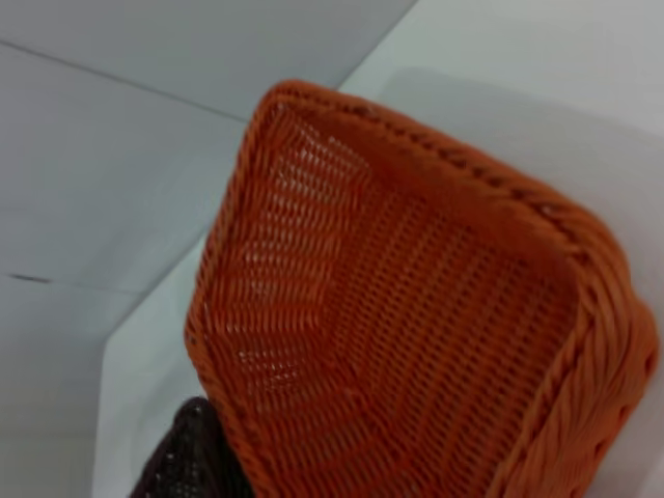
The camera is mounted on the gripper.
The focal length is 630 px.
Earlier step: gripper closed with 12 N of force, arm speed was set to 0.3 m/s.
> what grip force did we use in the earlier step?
The gripper closed with 12 N of force.
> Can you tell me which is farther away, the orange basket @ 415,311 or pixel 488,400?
The orange basket @ 415,311
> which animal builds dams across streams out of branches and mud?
The beaver
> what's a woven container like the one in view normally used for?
Holding or storing items
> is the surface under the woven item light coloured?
Yes, it's a whitish surface.
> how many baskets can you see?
Just one
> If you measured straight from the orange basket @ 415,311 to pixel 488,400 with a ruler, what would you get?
7.4 centimeters
